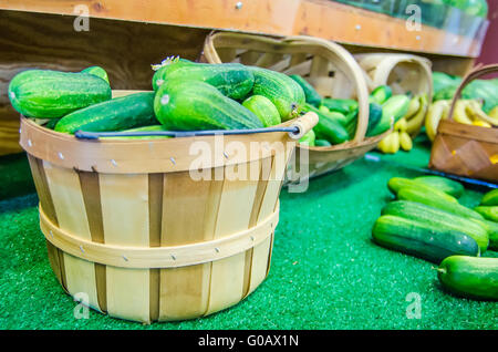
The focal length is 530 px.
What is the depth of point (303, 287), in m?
0.949
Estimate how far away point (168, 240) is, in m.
0.767
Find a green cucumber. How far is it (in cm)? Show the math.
Location: (200, 109)
Endpoints: (155, 99), (262, 124)
Span in pixels = sqrt((262 - 155)^2 + (124 - 99)^2) = 110 px
Physical span ≈ 15.5 cm
Depth = focal length * physical span / span in pixels = 530 * 15.5 / 110 = 74.7 cm
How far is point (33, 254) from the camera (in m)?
0.988
